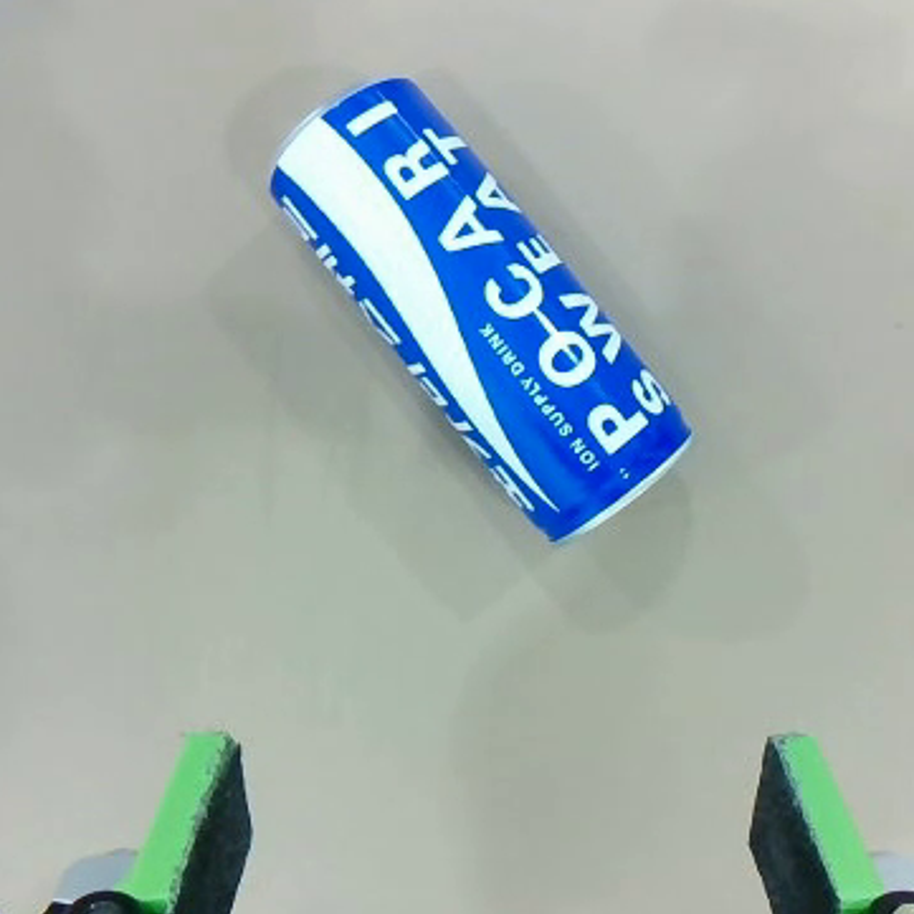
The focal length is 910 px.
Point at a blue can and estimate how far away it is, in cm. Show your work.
Pixel: (408, 221)
Opposite edges: (406, 361), (547, 246)
Size in pixels = √((547 - 406)² + (361 - 246)²) = 182 px
True size ≈ 4.8 cm
Distance = focal length · true size / size in pixels = 910 · 4.8 / 182 = 24.0 cm
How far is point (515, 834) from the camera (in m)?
0.29
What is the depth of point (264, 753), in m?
0.28
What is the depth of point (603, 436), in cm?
23.0
